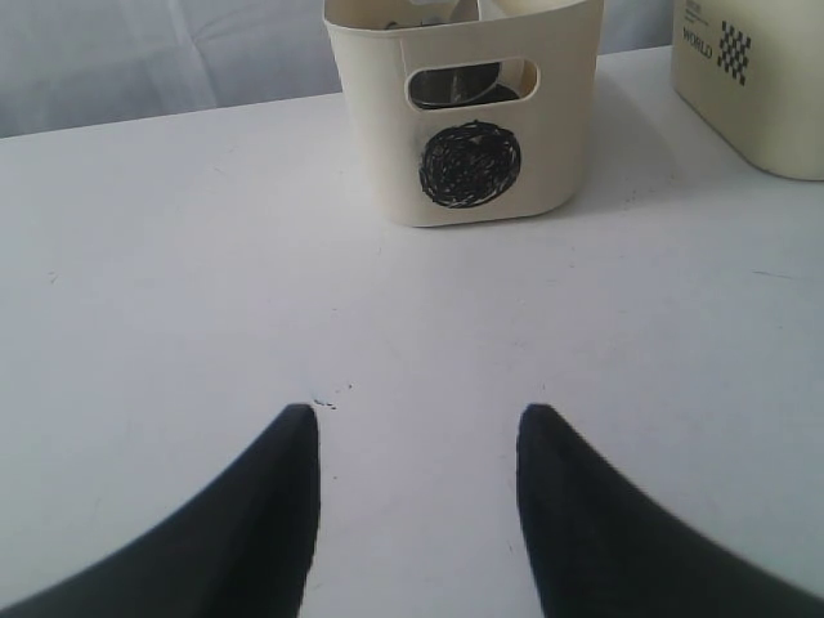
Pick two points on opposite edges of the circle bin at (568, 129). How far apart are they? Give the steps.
Actual size ≈ 15.5 cm
Edge pixels: (352, 113), (590, 113)
Size in the image = 590 - 352 = 238 px
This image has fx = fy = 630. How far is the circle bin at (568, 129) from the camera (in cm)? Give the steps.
Depth = focal length · actual size / size in the image = 630 · 15.5 / 238 = 41.0 cm
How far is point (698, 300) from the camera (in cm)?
36.4
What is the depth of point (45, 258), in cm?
48.0
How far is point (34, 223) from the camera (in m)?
0.528
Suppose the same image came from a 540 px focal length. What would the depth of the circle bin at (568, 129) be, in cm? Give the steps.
Depth = focal length · actual size / size in the image = 540 · 15.5 / 238 = 35.2 cm
